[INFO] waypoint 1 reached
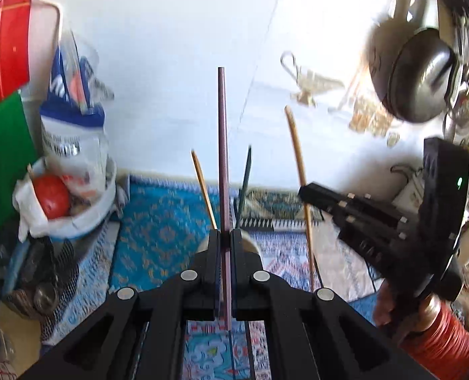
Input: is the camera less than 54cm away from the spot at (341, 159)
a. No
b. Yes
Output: b. Yes
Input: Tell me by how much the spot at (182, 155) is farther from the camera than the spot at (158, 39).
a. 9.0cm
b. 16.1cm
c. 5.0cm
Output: b. 16.1cm
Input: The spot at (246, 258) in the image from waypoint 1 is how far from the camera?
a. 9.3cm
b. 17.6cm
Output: a. 9.3cm
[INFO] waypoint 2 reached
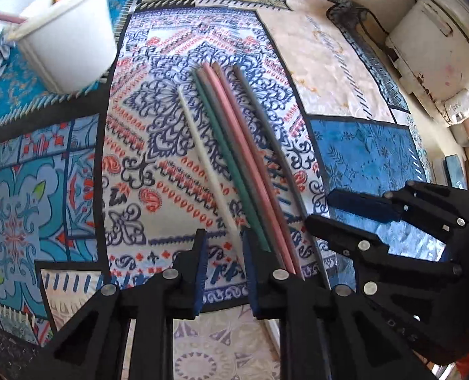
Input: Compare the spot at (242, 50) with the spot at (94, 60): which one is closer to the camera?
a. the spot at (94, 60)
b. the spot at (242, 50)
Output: a. the spot at (94, 60)
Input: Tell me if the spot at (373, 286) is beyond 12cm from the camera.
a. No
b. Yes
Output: a. No
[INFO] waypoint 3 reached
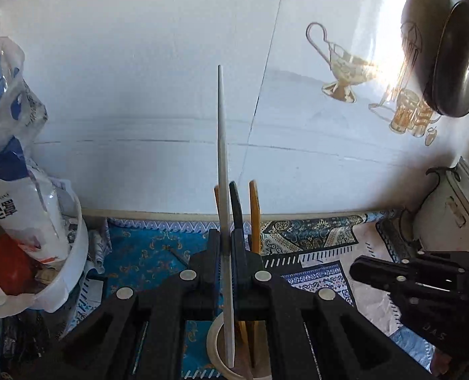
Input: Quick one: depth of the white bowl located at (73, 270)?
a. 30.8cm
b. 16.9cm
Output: b. 16.9cm
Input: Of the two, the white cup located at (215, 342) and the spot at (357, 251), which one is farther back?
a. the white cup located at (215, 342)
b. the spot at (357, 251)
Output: b. the spot at (357, 251)
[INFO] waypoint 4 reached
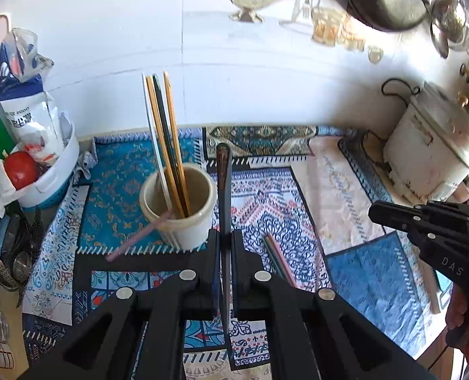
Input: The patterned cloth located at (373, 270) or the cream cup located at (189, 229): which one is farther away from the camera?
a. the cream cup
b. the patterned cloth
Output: b. the patterned cloth
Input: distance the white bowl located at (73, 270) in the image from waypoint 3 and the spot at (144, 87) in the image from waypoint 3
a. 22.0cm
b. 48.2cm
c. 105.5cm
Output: a. 22.0cm
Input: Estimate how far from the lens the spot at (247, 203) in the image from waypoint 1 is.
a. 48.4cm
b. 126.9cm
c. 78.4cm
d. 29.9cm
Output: a. 48.4cm
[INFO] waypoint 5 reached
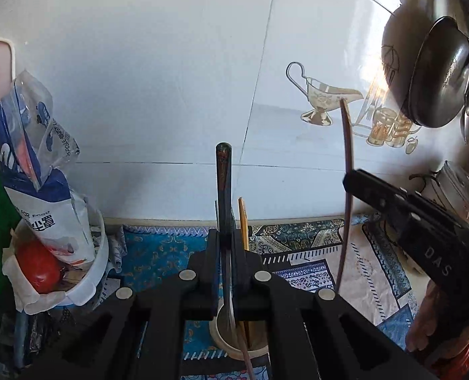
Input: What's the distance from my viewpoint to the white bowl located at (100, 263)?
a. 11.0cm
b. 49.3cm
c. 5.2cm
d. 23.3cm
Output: d. 23.3cm
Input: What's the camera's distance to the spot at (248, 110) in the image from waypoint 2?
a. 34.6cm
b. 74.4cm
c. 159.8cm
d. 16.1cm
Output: d. 16.1cm
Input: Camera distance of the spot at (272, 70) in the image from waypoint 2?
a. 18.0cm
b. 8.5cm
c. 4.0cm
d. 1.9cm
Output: a. 18.0cm
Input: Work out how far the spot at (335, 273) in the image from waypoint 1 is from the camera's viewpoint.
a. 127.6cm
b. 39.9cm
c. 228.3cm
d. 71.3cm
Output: b. 39.9cm
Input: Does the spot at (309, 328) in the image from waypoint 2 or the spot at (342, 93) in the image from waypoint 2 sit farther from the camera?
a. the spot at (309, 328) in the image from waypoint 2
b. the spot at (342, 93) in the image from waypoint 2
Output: b. the spot at (342, 93) in the image from waypoint 2
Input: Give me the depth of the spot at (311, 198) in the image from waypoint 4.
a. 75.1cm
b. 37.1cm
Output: b. 37.1cm
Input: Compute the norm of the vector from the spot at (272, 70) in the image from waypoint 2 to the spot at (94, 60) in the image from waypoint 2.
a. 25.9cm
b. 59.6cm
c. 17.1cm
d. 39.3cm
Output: c. 17.1cm
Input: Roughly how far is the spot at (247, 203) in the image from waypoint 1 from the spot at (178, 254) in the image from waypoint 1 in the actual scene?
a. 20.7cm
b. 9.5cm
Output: a. 20.7cm
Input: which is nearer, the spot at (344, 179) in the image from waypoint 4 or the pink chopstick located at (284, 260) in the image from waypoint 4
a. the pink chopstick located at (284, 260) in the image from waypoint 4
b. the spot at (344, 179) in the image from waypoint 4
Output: a. the pink chopstick located at (284, 260) in the image from waypoint 4
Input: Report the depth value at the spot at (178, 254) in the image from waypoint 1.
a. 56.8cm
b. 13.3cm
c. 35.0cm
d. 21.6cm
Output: c. 35.0cm
